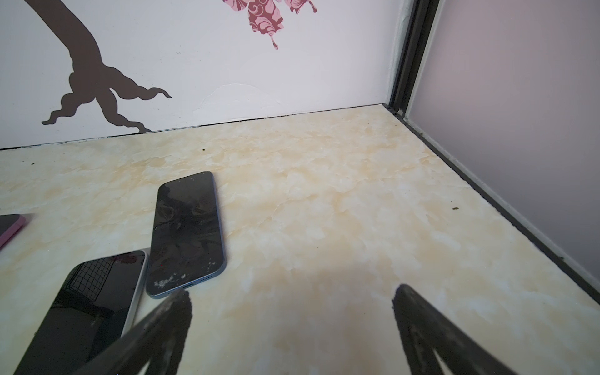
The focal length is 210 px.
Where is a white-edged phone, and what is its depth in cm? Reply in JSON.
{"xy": [93, 292], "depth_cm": 18.7}
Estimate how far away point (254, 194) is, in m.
0.273
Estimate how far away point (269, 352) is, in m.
0.154
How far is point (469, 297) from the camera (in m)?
0.172
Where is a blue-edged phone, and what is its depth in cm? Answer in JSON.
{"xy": [186, 227], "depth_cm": 23.1}
